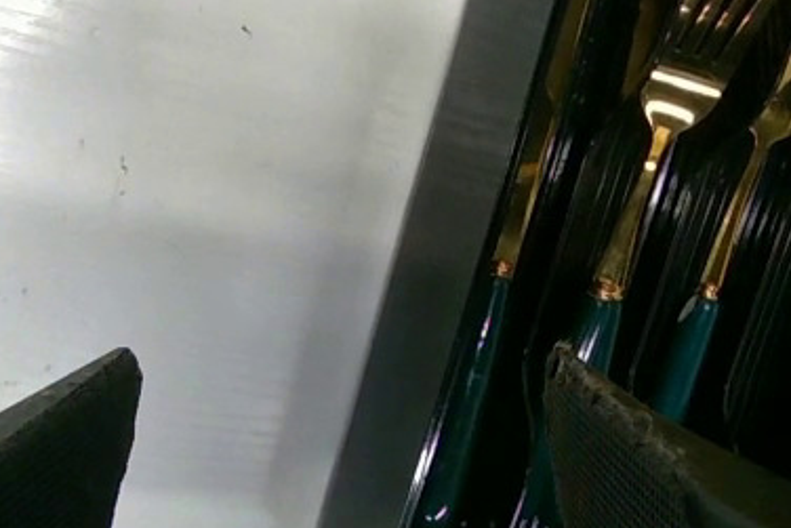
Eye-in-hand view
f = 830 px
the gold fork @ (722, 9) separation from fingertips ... 15 centimetres
